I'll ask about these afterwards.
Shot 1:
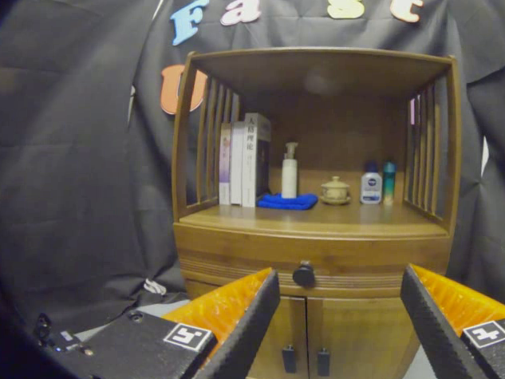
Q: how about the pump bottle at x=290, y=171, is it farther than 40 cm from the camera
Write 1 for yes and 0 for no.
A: 1
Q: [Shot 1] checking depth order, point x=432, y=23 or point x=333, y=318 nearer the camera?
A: Point x=333, y=318 is the nearer one.
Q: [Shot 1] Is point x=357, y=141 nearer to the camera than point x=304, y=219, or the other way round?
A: It's point x=304, y=219.
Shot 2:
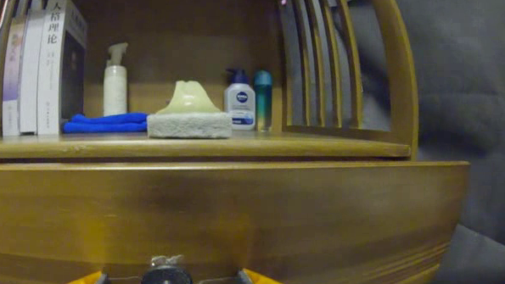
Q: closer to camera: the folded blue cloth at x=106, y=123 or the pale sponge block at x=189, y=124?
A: The closer one is the pale sponge block.
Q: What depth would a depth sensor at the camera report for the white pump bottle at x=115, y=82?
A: The camera is 44.7 cm from the white pump bottle at x=115, y=82.
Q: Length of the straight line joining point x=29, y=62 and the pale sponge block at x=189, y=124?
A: Around 32.6 cm.
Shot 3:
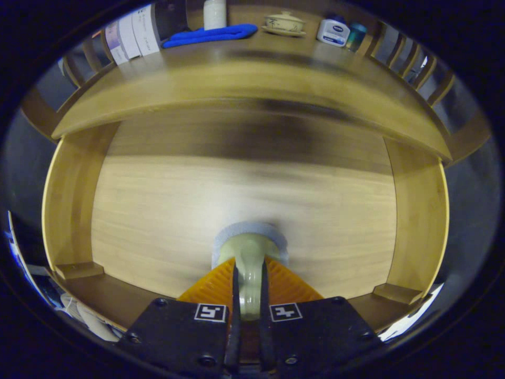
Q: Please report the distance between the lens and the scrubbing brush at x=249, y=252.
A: 12.9 cm, roughly.
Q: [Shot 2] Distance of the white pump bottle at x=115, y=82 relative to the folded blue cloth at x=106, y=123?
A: The distance is about 13.6 cm.
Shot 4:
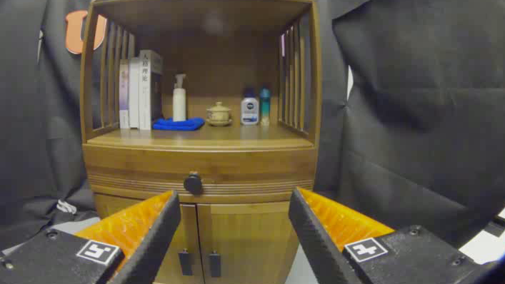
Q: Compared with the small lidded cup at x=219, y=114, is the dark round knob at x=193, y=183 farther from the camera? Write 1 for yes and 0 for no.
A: 0
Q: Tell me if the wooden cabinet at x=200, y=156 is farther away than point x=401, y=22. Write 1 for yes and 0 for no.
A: 0
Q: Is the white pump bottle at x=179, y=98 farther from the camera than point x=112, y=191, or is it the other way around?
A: Looks like the white pump bottle at x=179, y=98.
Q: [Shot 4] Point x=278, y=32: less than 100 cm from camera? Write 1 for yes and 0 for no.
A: 1
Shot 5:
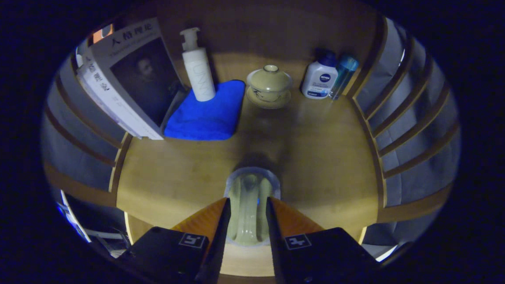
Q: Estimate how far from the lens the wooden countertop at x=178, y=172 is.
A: Looks like 20.4 cm.
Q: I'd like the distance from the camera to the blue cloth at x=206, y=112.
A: Its depth is about 24.3 cm.
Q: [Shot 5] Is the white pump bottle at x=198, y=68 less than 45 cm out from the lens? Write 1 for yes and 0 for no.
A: 1
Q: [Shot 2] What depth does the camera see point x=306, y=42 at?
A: It's roughly 49.0 cm from the lens.
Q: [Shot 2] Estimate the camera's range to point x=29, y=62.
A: It's roughly 29.8 cm from the lens.
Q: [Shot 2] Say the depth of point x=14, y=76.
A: Roughly 29.1 cm.
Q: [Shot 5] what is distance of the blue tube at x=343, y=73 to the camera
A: Around 20.0 cm.
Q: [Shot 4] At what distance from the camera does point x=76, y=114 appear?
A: Point x=76, y=114 sits about 99.5 cm away.
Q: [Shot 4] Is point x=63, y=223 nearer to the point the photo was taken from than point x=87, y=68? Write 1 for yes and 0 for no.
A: 0
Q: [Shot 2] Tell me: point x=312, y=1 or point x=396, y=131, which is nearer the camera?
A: Point x=396, y=131 is closer to the camera.
